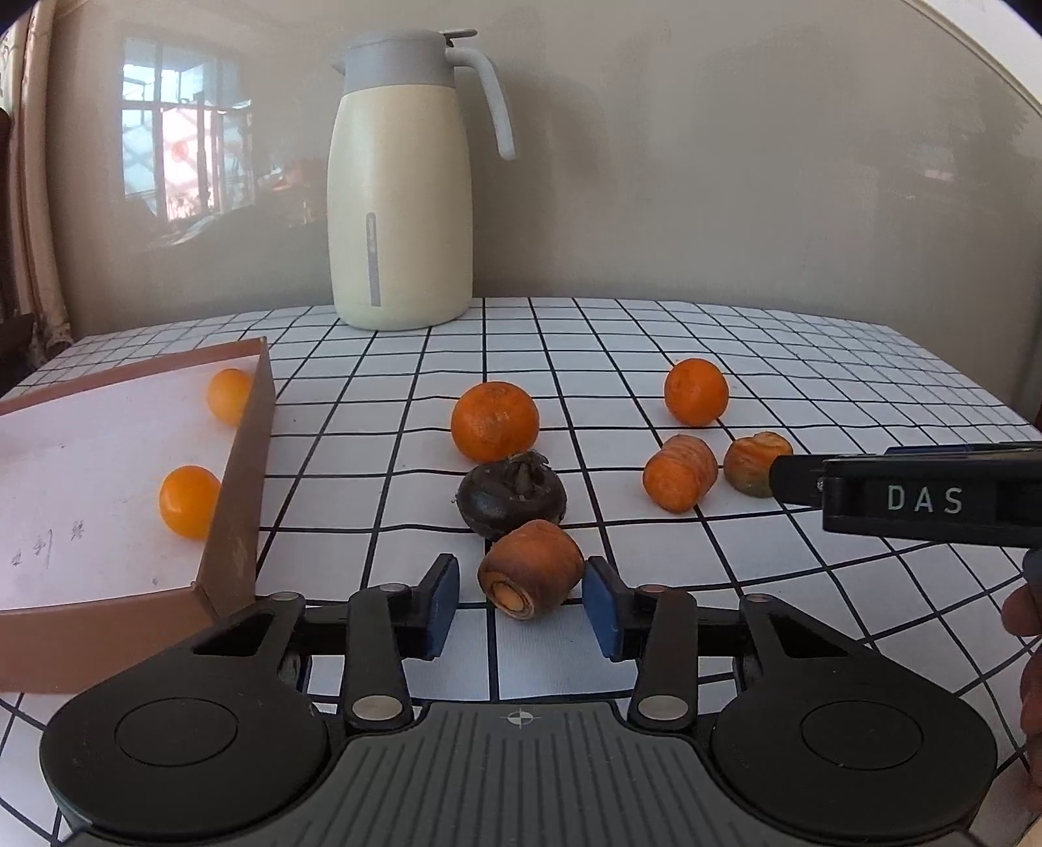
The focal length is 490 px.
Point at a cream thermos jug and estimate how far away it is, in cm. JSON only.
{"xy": [399, 207], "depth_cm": 35.2}
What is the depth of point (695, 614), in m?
0.087
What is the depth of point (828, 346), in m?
0.430
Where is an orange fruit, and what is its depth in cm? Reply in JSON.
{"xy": [493, 425], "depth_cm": 22.2}
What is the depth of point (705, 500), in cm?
21.8
